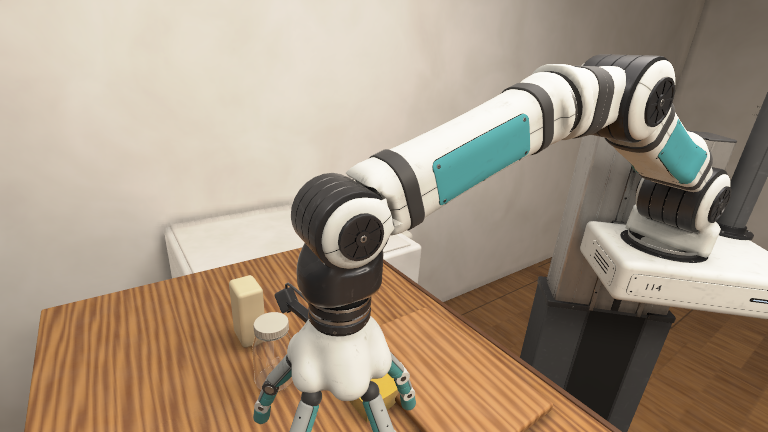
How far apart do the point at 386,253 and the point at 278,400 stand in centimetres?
66.7

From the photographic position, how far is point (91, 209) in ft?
4.000

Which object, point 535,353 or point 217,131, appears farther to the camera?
point 217,131

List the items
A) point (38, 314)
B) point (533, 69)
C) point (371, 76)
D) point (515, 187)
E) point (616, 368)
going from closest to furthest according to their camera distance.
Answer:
1. point (616, 368)
2. point (38, 314)
3. point (371, 76)
4. point (533, 69)
5. point (515, 187)

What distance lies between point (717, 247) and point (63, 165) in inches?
65.49

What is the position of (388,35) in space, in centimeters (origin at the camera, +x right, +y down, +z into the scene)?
(1.9, -75.9, 162.4)

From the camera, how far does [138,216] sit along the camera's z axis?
1.304 m

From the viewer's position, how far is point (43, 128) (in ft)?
3.568

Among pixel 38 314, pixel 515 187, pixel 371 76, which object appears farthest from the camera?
pixel 515 187

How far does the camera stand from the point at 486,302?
254.5cm

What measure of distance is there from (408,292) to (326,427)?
43.7 cm

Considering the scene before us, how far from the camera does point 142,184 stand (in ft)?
4.195

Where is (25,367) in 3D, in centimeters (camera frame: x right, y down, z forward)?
(-117.0, 49.5, 126.1)

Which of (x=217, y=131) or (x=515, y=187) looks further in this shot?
(x=515, y=187)

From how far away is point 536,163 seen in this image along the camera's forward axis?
260.7cm

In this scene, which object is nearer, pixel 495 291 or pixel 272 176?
pixel 272 176

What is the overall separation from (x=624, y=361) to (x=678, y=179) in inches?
23.24

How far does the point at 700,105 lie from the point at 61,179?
447.8 cm

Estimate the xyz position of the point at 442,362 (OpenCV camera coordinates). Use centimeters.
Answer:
(11.5, 28.7, 75.7)

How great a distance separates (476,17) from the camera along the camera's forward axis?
1870mm

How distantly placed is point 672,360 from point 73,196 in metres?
2.844

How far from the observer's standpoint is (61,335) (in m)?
0.792

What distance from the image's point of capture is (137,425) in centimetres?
61.5
